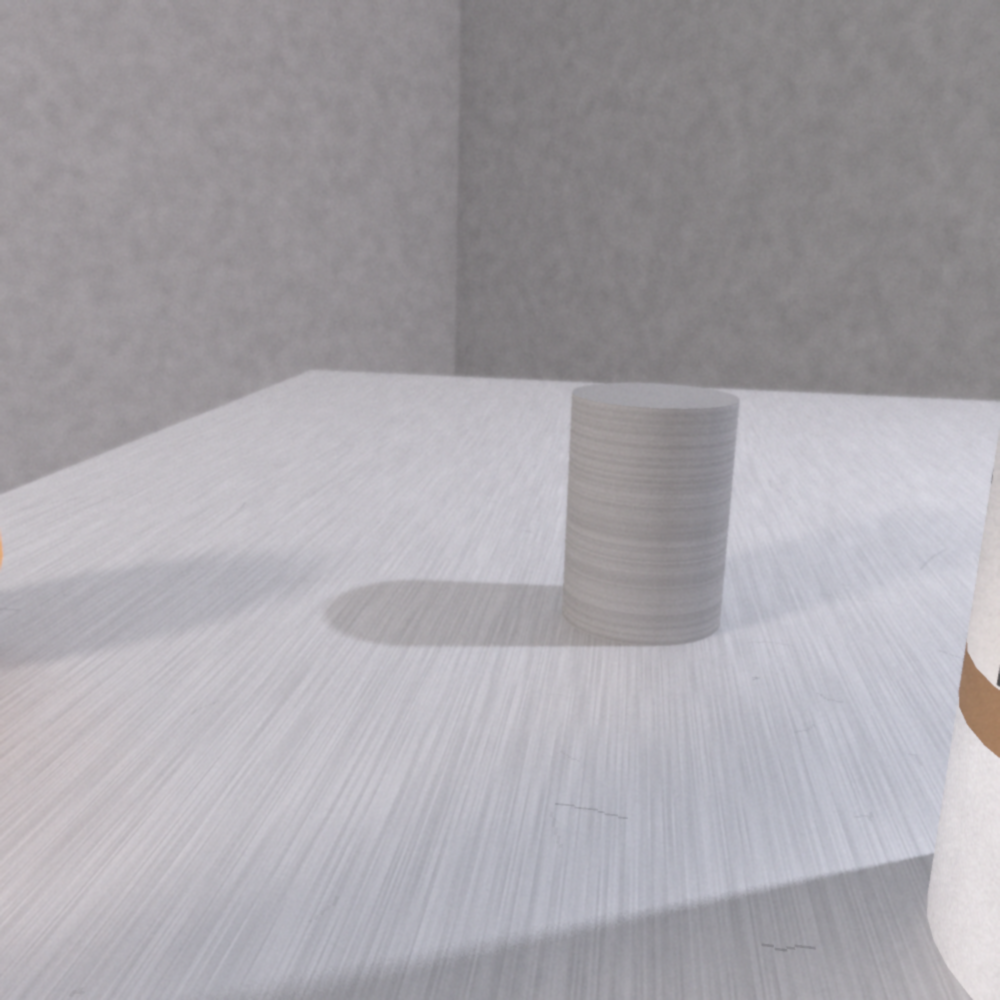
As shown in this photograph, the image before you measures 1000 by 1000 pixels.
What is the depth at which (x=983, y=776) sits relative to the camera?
0.15 metres

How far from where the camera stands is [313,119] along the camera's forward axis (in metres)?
3.73

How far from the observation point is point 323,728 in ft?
0.78

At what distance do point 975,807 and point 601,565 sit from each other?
14.3 centimetres

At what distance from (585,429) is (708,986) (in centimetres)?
16.0

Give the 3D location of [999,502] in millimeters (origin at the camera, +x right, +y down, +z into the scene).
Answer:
(76, 0, 153)

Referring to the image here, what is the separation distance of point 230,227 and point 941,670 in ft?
11.98

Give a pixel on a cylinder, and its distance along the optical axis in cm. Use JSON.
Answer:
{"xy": [648, 511], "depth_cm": 28.1}

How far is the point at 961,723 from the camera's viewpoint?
16.5 cm

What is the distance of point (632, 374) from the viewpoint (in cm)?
364.7

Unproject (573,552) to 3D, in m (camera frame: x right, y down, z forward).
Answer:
(0.022, 0.016, 0.299)

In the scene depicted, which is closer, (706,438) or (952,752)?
(952,752)

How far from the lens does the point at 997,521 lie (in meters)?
0.15

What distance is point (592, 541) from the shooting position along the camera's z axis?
29.1 cm

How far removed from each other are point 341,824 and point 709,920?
0.238 ft

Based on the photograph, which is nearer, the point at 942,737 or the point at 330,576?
the point at 942,737

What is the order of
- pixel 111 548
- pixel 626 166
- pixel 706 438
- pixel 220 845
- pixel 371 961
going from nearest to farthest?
pixel 371 961
pixel 220 845
pixel 706 438
pixel 111 548
pixel 626 166

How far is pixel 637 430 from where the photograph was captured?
0.28 metres
